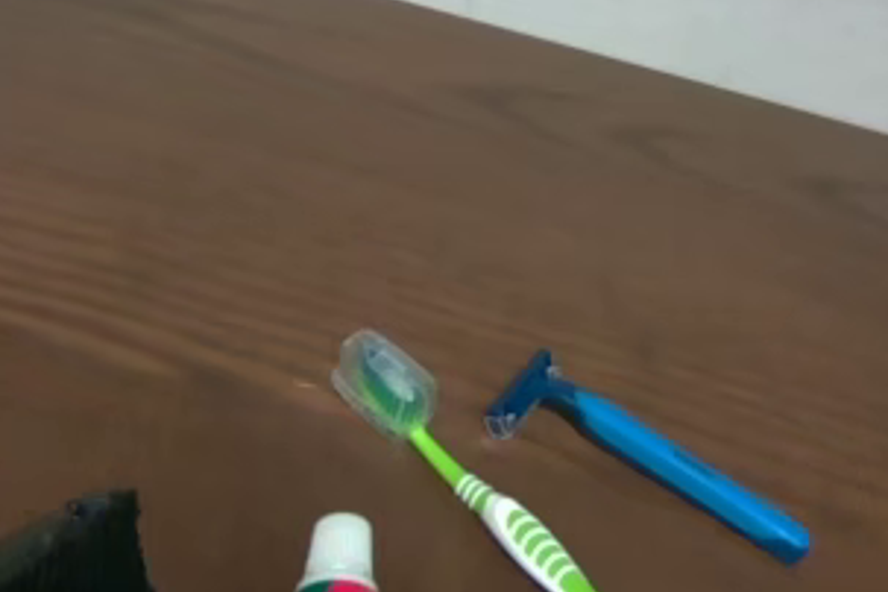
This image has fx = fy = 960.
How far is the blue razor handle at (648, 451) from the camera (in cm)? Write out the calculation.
True size ~ 9.9 cm
Opposite edges: (551, 389), (803, 550)
Size in the image = sqrt((803 - 551)**2 + (550 - 389)**2) = 299 px
Depth = focal length * true size / size in the image = 960 * 9.9 / 299 = 31.8 cm
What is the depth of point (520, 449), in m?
0.325
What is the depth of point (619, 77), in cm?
60.3
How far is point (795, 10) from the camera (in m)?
0.599
